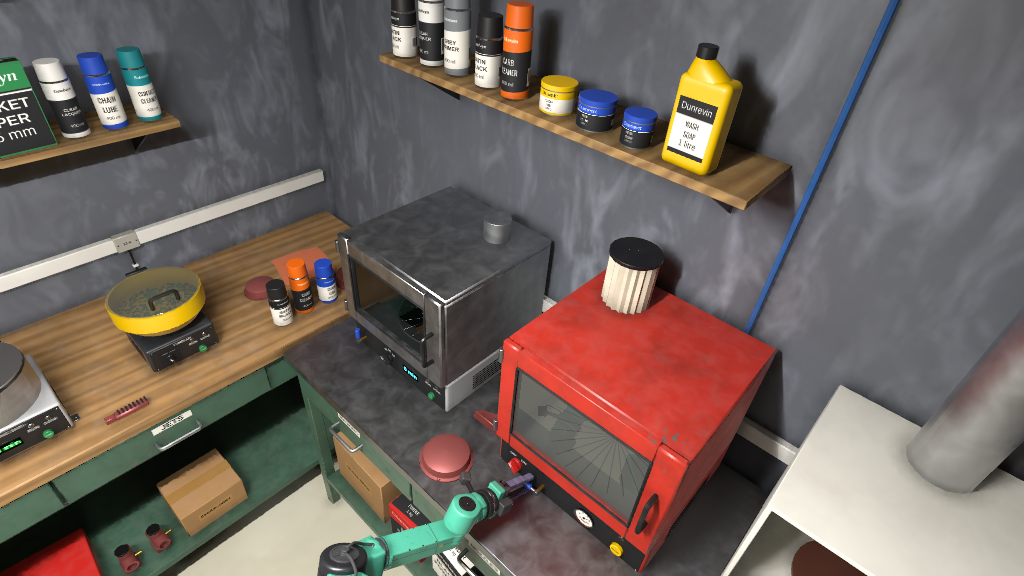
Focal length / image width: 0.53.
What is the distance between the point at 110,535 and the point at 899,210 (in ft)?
8.38

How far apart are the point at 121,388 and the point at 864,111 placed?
6.544 feet

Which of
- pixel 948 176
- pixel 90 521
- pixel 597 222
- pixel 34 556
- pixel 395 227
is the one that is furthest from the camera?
pixel 90 521

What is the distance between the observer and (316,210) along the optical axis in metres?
2.46

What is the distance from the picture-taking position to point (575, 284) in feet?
5.53

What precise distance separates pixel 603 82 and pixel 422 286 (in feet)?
2.19

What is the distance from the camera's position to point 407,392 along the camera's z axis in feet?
5.60

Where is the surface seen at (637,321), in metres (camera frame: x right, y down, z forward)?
(0.299, 0.080, 1.326)

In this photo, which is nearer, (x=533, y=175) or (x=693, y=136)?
(x=693, y=136)

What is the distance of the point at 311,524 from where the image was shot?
2.26 meters

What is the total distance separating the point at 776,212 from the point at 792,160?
0.12m

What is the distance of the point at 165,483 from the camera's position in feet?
6.62

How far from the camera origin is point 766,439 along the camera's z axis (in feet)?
4.64

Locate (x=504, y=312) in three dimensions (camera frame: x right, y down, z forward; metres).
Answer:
(-0.022, 0.071, 1.622)

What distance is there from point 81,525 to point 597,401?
2.03m

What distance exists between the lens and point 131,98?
5.273 feet

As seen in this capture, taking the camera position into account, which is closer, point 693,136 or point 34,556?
point 693,136

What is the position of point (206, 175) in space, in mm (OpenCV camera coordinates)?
(-1115, -411, 2032)

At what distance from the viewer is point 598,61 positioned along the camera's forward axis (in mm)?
1310

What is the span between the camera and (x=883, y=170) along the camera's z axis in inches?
39.79

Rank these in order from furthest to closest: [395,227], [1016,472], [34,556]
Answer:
[34,556] > [395,227] > [1016,472]

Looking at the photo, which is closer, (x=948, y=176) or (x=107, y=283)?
(x=948, y=176)

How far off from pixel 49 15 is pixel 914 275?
219.2 centimetres
